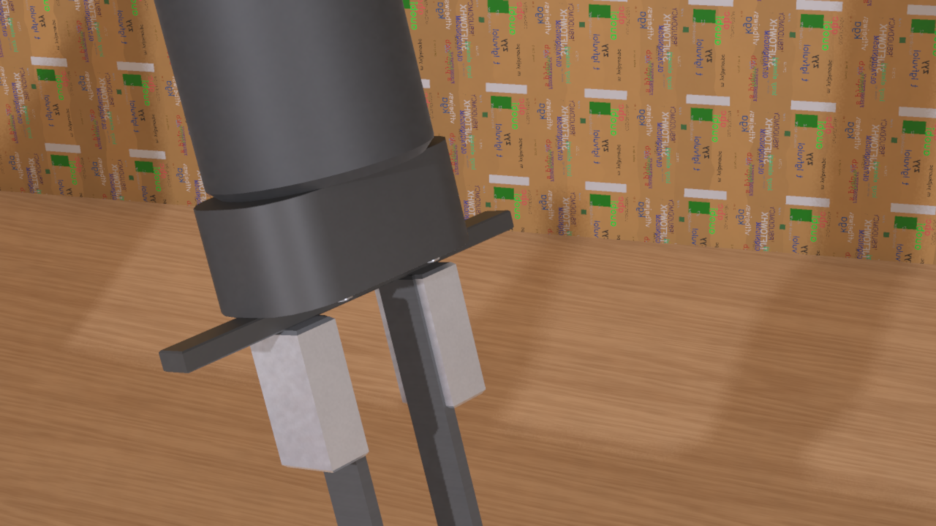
what depth is the surface at (472, 296) at
A: 4.5 m
B: 7.4 m
C: 2.7 m
C
So how far is the surface at (107, 191) from the surface at (218, 186)?
A: 0.6 m
B: 1.6 m
C: 0.9 m
D: 2.7 m
D
Checking: how far is the surface at (218, 186) from my camera right now?
A: 0.5 m
B: 0.3 m
A
Compute the depth of the surface at (50, 272) in camera coordinates.
A: 2.8 m
B: 4.4 m
C: 6.7 m
A
Along the viewing direction, how far away is the surface at (377, 297)?
A: 0.5 m
B: 0.7 m
A
does the camera sit more than 1 m from the surface at (885, 351)
A: Yes
B: No
A
how far apart the surface at (885, 351) and the surface at (377, 297)
A: 1.3 m
B: 3.4 m
C: 2.1 m
D: 5.6 m
C
Tell me the distance between the surface at (472, 296) and the surface at (50, 272).
A: 0.7 m
B: 0.2 m
C: 0.4 m
D: 1.3 m
A
